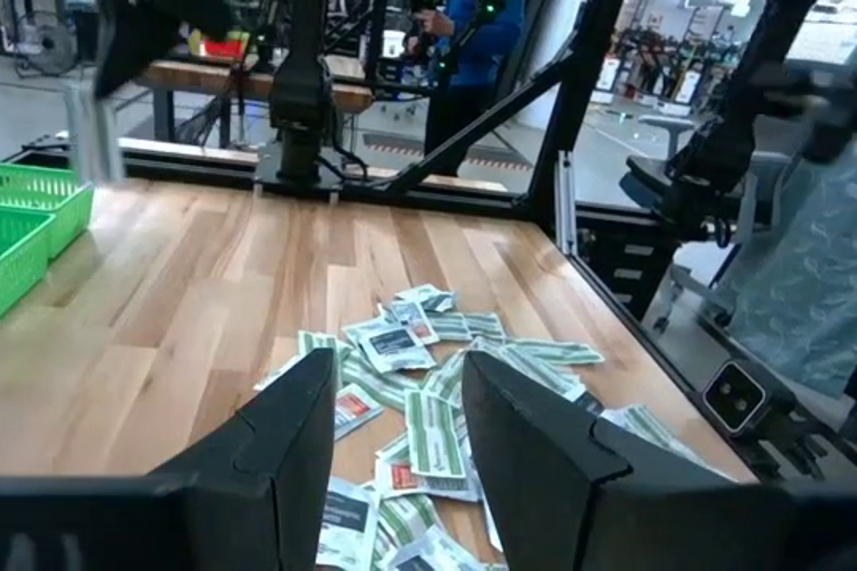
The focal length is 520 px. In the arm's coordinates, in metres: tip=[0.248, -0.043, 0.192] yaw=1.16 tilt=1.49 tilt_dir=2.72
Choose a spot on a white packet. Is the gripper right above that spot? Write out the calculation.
White packet: at (348, 516)
Where the gripper would land: below the image
Offset right in the image ~ 0.010 m
Offset up in the image ~ 0.124 m
Image right, in the arm's axes = (cos(yaw), sin(yaw)) = (cos(1.16), sin(1.16)) = (0.399, 0.917)
Image up, in the arm's axes = (-sin(yaw), cos(yaw)) = (-0.917, 0.399)
Move = offset right * image right + offset up * image up = 0.010 * (0.399, 0.917) + 0.124 * (-0.917, 0.399) = (-0.110, 0.059) m
New position = tip + move = (0.248, -0.043) + (-0.110, 0.059) = (0.138, 0.016) m
Length of the move = sqrt((-0.110)**2 + 0.059**2) = 0.125 m
Lined up (within 0.02 m)? 0.125 >= 0.02, so no
